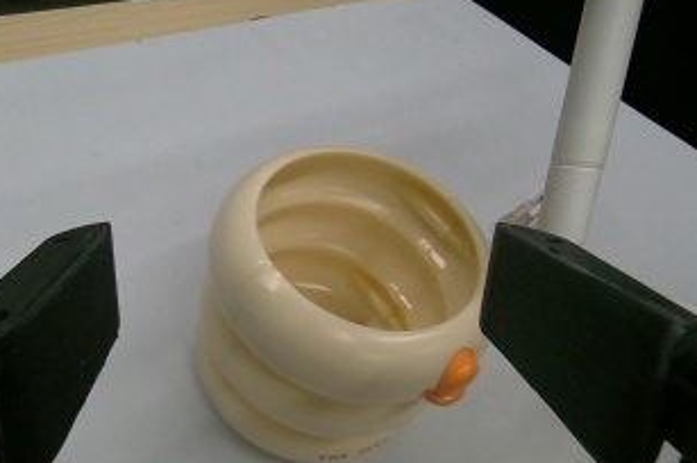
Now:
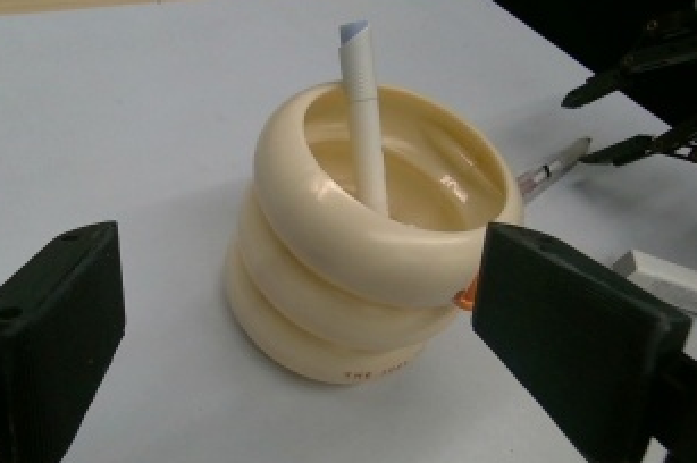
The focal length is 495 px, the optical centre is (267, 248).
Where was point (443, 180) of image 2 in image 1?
[420, 242]
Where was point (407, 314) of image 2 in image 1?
[375, 407]
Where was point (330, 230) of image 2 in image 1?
[283, 330]
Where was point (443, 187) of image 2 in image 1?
[421, 249]
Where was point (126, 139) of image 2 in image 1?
[99, 195]
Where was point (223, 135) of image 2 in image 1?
[201, 183]
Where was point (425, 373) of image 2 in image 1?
[411, 441]
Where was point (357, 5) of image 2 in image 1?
[346, 28]
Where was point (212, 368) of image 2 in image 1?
[182, 449]
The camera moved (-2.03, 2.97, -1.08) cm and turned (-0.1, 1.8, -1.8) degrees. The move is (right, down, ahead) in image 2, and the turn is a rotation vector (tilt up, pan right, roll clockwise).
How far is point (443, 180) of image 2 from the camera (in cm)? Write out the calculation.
In image 1: (420, 242)
Lens distortion: small
With the camera's turn undone = (420, 242) rotated by (0.1, -1.8, 1.8) degrees = (403, 246)
Disparity in y = 246 - 180 = 66 px
Pixels from centre = 246 - 248 = -2 px
Depth = (focal length × move down - pixels from centre × move ahead) / disparity = (495 × 2.97 - (-2) × (-1.08)) / 66 = (1470.15 - 2.16) / 66 = 1467.99 / 66 = 22.2 cm
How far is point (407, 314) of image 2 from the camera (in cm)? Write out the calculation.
In image 1: (375, 407)
Lens distortion: small
With the camera's turn undone = (375, 407) rotated by (0.1, -1.8, 1.8) degrees = (354, 408)
Disparity in y = 408 - 314 = 94 px
Pixels from centre = 408 - 248 = 160 px
Depth = (focal length × move down - pixels from centre × move ahead) / disparity = (495 × 2.97 - 160 × (-1.08)) / 94 = (1470.15 - (-172.8)) / 94 = 1642.95 / 94 = 17.5 cm
